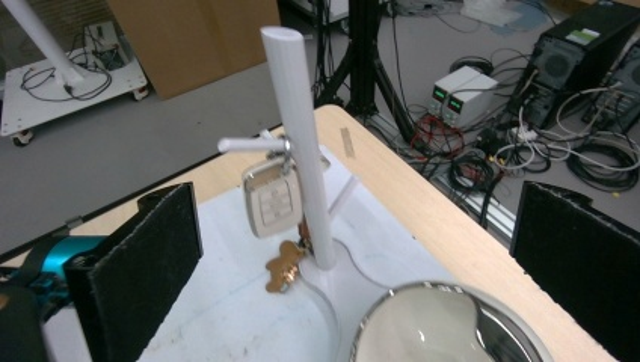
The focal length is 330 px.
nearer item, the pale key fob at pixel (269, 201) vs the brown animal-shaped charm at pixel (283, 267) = the pale key fob
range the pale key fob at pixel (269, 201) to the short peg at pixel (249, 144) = 5.3 cm
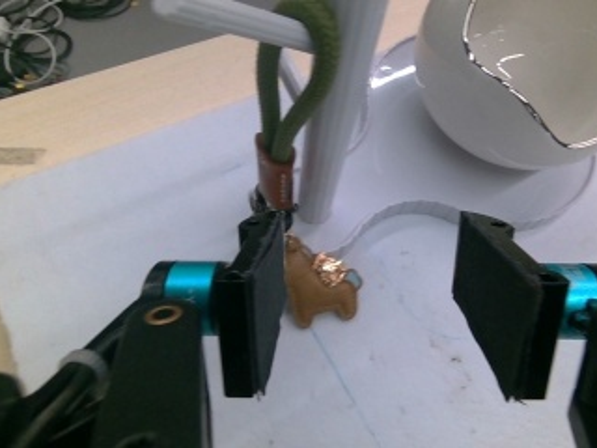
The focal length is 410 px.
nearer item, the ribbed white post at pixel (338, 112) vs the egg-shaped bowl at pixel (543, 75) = the ribbed white post
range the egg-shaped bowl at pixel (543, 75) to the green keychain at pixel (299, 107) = 21.2 cm
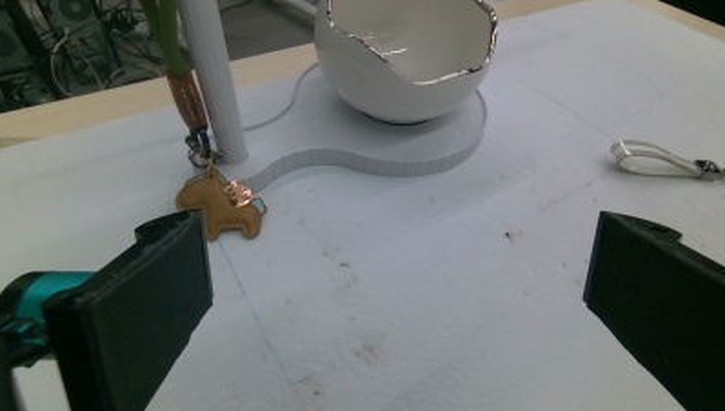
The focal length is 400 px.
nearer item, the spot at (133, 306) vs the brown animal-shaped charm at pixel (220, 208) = the spot at (133, 306)
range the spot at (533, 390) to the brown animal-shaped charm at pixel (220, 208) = 20.8 cm
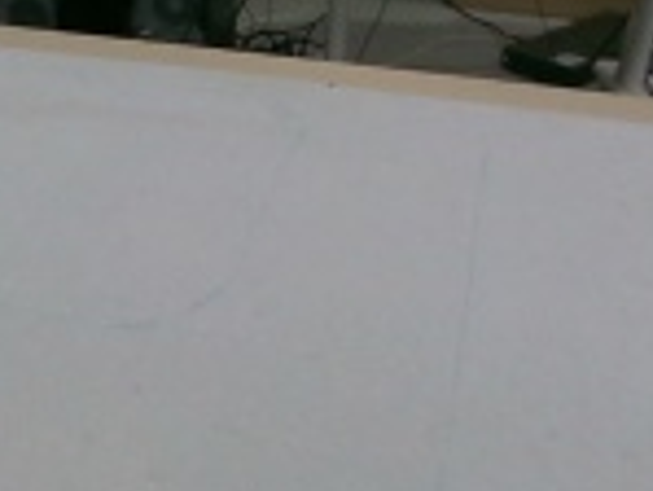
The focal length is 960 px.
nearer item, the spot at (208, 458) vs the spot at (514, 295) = the spot at (208, 458)
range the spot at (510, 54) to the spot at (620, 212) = 192.8 cm
